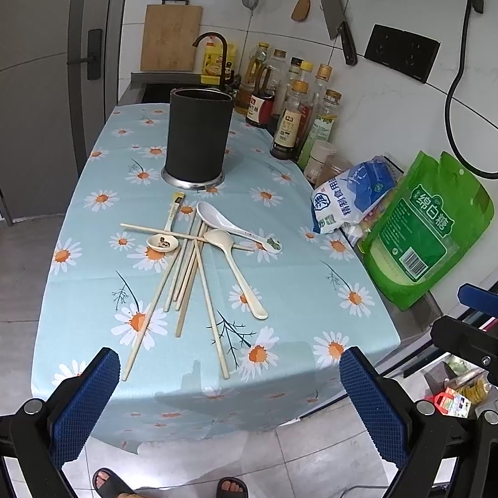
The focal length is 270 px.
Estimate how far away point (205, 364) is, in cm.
27.3
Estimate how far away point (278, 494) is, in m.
0.838
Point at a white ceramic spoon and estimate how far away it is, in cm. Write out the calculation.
Location: (207, 213)
Opposite edges: (196, 208), (278, 253)
Span in the image = sqrt((278 - 196)**2 + (253 - 208)**2) = 94 px
True span ~ 13.6 cm
Distance from the camera = focal length * true span / span in the image = 270 * 13.6 / 94 = 39.1 cm
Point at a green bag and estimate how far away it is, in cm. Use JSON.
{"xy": [440, 209], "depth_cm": 28.6}
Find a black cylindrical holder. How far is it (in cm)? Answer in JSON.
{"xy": [200, 114], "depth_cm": 36.4}
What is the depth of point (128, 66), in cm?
96.3
